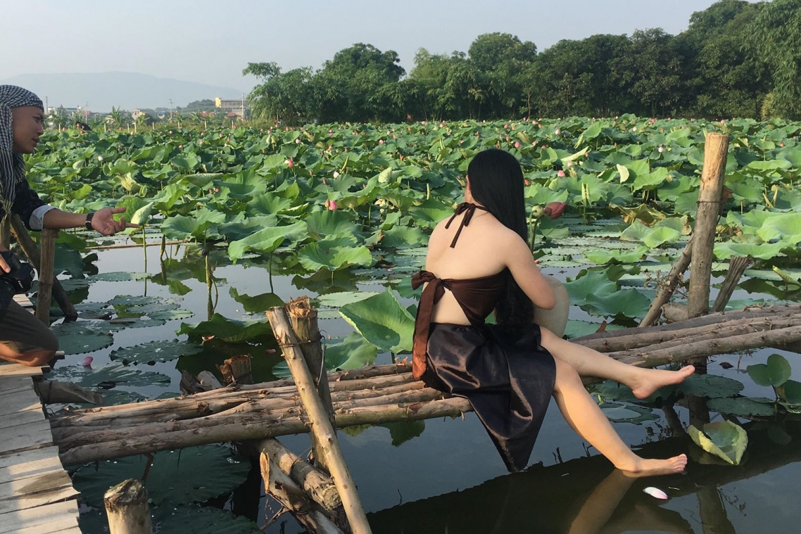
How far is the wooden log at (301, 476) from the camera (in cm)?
191.7
